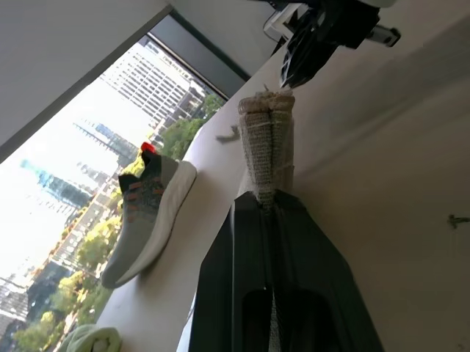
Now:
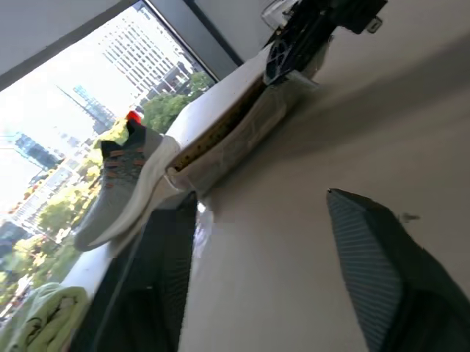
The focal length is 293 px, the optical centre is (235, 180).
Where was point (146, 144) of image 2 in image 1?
[162, 172]
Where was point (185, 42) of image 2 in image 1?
[193, 68]
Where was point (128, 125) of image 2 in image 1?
[143, 156]
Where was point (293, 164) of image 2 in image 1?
[310, 175]
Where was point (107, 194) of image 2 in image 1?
[129, 228]
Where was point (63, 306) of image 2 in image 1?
[96, 350]
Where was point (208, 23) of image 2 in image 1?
[211, 46]
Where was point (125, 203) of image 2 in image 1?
[148, 235]
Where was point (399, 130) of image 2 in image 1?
[422, 121]
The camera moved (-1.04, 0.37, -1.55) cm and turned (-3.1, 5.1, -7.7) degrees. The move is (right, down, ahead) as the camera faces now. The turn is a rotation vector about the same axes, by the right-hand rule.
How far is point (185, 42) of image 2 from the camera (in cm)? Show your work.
In image 1: (193, 68)
Lens distortion: small
Without the rotation = (193, 68) rotated by (3.1, -5.1, 7.7) degrees = (182, 41)
Shift in x = 182 - 185 = -3 px, too small to triangulate
Depth by eye ≈ 106.0 cm
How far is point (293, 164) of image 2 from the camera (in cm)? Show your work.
In image 1: (310, 175)
Lens distortion: small
Without the rotation = (310, 175) rotated by (3.1, -5.1, 7.7) degrees = (284, 168)
Shift in x = 284 - 293 = -9 px, too small to triangulate
Depth by eye ≈ 25.8 cm
